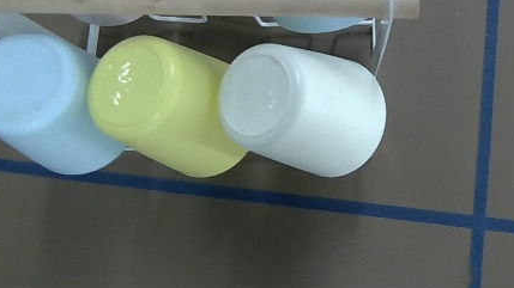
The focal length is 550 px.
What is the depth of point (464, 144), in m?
0.437
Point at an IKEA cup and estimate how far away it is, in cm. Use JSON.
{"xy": [26, 83], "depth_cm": 28.3}
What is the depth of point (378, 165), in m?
0.434
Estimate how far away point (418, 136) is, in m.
0.439
